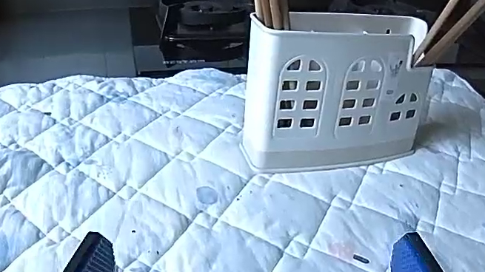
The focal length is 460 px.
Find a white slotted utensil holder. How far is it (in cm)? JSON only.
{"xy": [335, 91], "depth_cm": 41.9}
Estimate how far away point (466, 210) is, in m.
0.405
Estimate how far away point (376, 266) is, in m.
0.336
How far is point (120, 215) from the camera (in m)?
0.369
